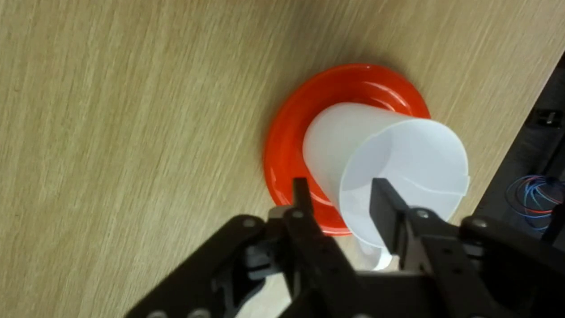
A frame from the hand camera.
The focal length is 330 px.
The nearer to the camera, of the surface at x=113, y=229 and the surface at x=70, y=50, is the surface at x=70, y=50.
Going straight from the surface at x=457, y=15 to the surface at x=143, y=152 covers 245mm.
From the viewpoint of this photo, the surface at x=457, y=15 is 240mm away.
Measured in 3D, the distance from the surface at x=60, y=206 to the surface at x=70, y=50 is 103mm.
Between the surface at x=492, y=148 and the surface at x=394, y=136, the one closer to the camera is the surface at x=394, y=136.
